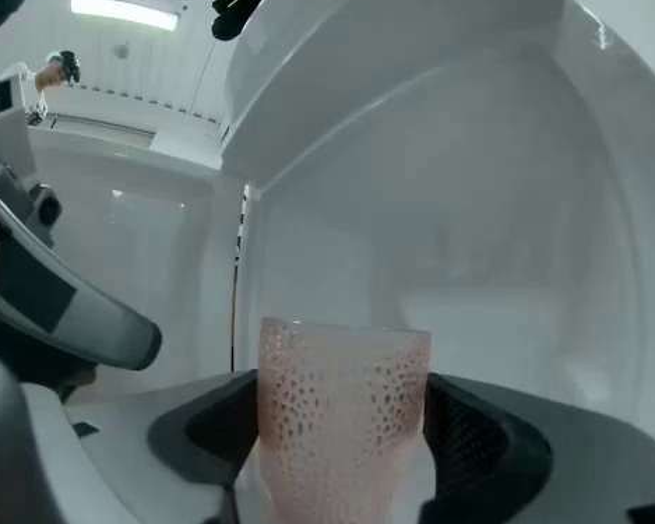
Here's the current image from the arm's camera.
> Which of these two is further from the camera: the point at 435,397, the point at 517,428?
The point at 435,397
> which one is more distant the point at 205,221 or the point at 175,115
The point at 175,115
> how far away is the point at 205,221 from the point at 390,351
206 mm
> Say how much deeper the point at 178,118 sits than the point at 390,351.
2309 mm
